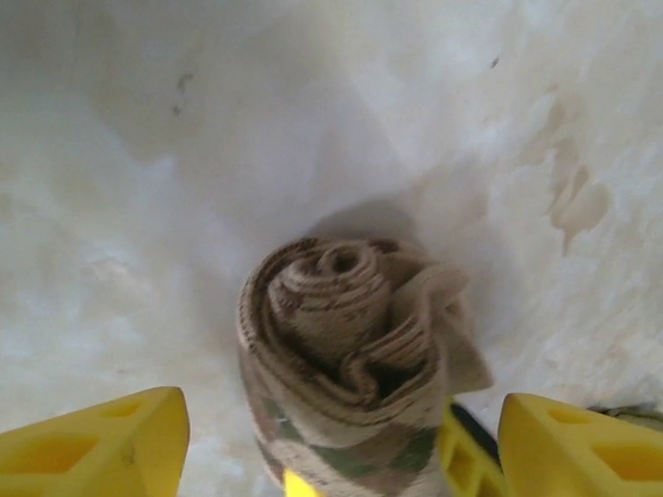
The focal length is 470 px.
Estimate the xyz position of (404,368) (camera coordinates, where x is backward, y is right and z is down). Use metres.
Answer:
(-0.099, 0.016, 0.025)

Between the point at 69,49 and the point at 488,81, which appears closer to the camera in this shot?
the point at 69,49

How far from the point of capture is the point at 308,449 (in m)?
0.105

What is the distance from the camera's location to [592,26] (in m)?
0.130

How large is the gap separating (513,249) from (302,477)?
112 millimetres

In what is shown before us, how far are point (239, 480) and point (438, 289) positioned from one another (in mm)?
121

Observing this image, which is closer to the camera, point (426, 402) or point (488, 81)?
point (426, 402)

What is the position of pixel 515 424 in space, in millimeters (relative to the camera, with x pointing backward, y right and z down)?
(-87, 34, 33)

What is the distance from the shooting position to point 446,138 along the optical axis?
13.0 centimetres

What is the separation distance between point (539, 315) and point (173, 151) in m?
0.185

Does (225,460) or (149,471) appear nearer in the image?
(149,471)

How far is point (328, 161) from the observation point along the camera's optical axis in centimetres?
11.7

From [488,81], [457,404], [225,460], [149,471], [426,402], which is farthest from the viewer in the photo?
[225,460]

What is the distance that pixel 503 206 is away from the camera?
15.9 centimetres

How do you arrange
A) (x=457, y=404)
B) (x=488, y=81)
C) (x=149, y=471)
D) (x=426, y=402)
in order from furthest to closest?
(x=457, y=404) → (x=488, y=81) → (x=426, y=402) → (x=149, y=471)

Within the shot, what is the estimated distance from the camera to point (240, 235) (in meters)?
0.118

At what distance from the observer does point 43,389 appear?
118 mm

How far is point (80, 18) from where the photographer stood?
0.079 m

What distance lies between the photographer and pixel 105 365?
12.3 cm

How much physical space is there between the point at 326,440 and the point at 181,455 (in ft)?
0.097

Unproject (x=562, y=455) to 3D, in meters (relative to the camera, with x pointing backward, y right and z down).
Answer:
(-0.069, 0.035, 0.031)

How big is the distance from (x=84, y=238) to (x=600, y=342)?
0.282 metres

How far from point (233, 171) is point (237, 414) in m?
0.090
